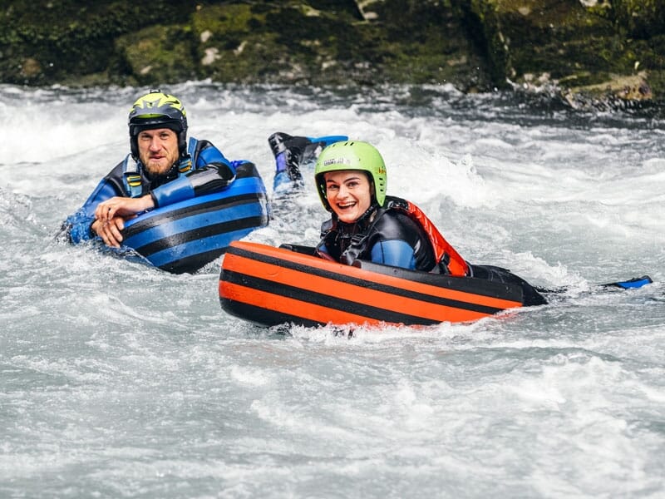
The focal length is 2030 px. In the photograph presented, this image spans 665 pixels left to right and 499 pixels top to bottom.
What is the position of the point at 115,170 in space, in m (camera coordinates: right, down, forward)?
(-1.42, -0.52, 13.36)

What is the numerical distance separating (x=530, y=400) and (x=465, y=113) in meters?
15.4

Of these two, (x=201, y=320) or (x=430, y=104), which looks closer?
(x=201, y=320)

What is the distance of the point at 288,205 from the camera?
15305 millimetres

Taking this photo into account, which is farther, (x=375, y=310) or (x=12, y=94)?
(x=12, y=94)

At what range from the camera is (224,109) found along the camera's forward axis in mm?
24187

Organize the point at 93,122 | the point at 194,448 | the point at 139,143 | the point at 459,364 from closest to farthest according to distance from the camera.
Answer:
the point at 194,448 → the point at 459,364 → the point at 139,143 → the point at 93,122

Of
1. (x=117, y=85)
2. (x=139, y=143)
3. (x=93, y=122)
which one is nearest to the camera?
(x=139, y=143)

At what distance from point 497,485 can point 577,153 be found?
12577 mm

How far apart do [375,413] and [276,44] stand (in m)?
20.7

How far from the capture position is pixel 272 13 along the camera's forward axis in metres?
28.7

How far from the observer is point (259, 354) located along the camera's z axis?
31.0 feet

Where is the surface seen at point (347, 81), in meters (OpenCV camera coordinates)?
(0.19, -2.25, 27.19)

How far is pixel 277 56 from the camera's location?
28.2m

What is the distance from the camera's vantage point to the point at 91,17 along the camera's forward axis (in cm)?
2931

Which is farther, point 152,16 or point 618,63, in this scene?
point 152,16

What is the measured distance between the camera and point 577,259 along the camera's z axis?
13180mm

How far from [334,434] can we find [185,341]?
246 centimetres

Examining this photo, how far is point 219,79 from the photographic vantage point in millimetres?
28062

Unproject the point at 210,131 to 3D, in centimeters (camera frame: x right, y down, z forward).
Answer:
(-128, -124, 2142)

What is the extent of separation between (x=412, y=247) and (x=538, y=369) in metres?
1.38

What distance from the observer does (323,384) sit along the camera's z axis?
866 cm

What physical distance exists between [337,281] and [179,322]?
57.5 inches
